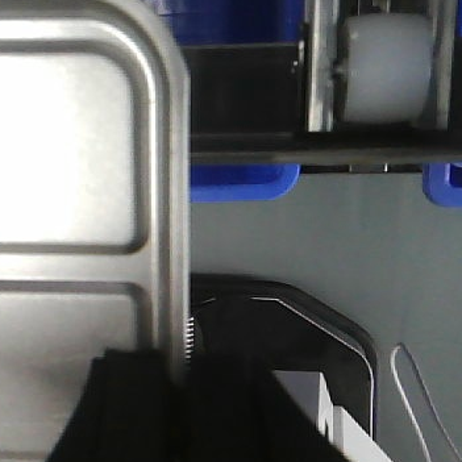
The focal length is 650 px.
**Question:** need width of the white roller at pixel (387, 66)
Reply in plain English.
**Answer:** The real width of the white roller at pixel (387, 66) is roughly 0.024 m.

